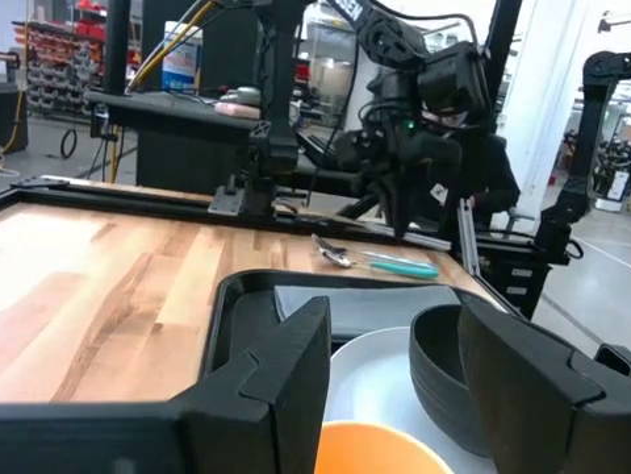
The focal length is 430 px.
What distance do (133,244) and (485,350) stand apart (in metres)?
0.616

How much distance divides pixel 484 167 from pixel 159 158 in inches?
44.64

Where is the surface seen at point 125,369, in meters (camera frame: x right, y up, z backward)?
(-0.161, -0.113, -0.378)

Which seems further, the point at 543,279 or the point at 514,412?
the point at 543,279

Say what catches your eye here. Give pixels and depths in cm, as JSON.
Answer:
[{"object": "spoon", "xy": [373, 261], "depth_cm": 69.0}]

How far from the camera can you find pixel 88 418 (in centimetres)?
3.7

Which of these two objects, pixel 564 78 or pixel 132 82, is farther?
pixel 564 78

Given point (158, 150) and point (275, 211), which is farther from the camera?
point (158, 150)

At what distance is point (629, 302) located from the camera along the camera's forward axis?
2916mm

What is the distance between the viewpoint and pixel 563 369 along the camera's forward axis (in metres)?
0.064

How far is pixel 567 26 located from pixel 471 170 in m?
3.498

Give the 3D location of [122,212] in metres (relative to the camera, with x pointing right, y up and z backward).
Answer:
(-0.320, 0.040, -0.744)

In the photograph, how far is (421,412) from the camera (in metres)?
0.346

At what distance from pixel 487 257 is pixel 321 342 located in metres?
0.810

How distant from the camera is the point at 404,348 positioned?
0.426 m

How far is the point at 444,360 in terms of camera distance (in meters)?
0.378

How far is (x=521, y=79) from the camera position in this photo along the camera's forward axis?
3502 mm

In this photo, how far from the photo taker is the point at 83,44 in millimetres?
4466
